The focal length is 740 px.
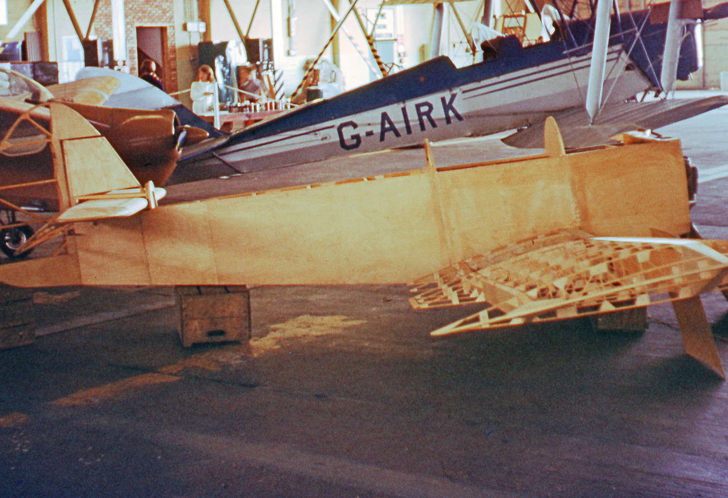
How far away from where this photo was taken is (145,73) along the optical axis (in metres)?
18.0

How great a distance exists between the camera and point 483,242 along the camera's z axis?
4.35 metres

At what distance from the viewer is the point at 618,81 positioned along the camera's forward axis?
30.6 ft

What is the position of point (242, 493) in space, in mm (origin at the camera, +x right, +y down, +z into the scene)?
(-500, 1011, 3054)

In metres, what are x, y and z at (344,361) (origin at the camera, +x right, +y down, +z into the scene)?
(-0.12, 0.69, 4.54)

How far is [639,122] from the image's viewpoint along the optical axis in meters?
8.44

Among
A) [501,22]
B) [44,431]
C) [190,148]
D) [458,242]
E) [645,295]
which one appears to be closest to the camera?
[645,295]

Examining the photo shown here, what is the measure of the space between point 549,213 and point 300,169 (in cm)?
1085

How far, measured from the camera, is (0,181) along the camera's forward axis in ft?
21.7

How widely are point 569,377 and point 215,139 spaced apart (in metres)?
6.51

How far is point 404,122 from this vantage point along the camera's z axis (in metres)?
8.79

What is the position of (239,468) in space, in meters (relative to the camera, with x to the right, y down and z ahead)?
(-0.55, 0.97, 3.27)

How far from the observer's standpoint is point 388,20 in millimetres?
28166

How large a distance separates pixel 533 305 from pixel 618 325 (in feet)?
6.47

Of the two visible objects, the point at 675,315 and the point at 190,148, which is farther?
the point at 190,148

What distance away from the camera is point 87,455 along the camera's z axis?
3427mm

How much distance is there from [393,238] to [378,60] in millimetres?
12768

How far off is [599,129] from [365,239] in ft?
14.7

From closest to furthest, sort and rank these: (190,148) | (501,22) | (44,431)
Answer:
(44,431)
(190,148)
(501,22)

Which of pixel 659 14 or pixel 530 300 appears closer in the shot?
pixel 530 300

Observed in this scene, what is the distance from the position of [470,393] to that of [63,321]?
10.8ft

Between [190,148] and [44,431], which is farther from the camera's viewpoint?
[190,148]

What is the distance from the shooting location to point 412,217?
4348mm
